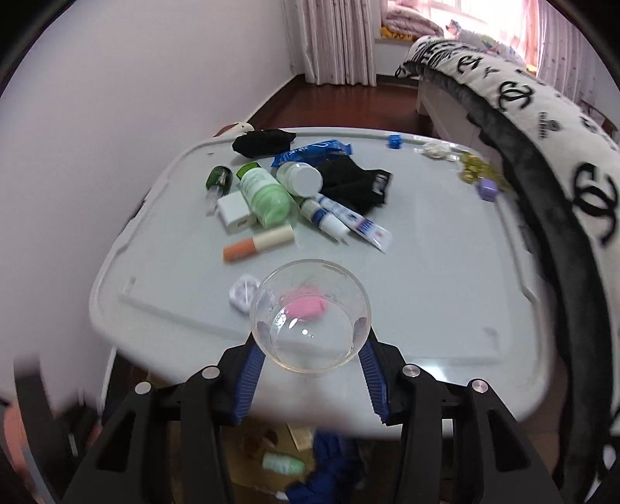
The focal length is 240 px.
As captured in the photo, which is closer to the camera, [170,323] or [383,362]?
[383,362]

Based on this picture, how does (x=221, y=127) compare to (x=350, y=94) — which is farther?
(x=350, y=94)

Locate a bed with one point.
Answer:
(542, 128)

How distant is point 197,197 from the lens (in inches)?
13.08

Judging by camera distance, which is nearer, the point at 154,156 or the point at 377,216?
the point at 377,216

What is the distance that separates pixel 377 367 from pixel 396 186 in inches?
10.76

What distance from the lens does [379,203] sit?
0.897 feet

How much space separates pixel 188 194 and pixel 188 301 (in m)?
0.20

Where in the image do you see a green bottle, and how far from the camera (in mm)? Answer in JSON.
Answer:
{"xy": [263, 194], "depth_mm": 255}

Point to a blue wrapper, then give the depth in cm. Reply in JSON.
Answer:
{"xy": [310, 149], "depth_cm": 30.9}

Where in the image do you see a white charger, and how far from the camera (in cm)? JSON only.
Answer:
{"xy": [234, 213], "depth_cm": 27.9}

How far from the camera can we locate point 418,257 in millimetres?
238

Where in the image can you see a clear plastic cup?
(310,314)

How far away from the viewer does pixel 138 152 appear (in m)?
0.43

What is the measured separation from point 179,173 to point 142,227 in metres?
0.14

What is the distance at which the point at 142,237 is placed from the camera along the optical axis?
0.31 m

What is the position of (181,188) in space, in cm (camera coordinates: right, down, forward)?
(-22.6, -13.8, 35.5)

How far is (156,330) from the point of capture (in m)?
0.23

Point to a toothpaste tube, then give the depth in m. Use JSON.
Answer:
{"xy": [356, 223], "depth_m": 0.261}

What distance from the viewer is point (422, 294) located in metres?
0.22

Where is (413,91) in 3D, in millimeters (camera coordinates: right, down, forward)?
(748, -1266, 1236)

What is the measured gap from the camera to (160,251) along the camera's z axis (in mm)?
286

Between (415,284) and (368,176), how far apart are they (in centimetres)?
13.9
